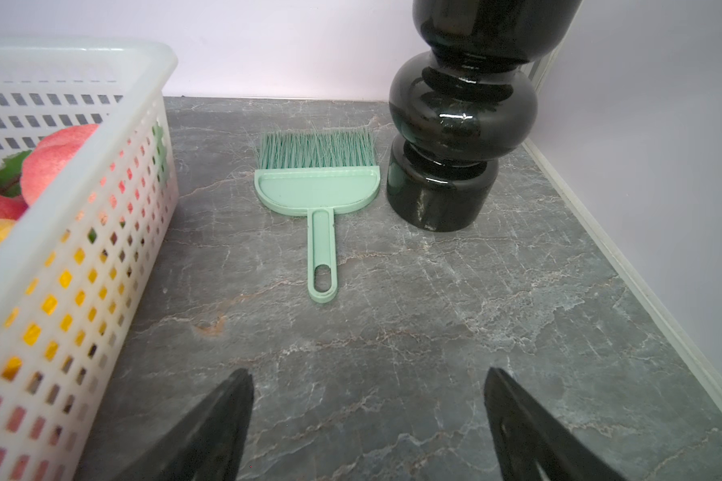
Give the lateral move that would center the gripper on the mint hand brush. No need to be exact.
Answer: Left 5cm
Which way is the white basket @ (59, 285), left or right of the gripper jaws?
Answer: Left
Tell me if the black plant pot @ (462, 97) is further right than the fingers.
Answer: Yes
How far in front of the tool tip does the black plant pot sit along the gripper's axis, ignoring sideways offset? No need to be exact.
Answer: 12cm
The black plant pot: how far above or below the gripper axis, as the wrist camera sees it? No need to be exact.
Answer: Up 8cm
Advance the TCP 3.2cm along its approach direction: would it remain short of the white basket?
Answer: No
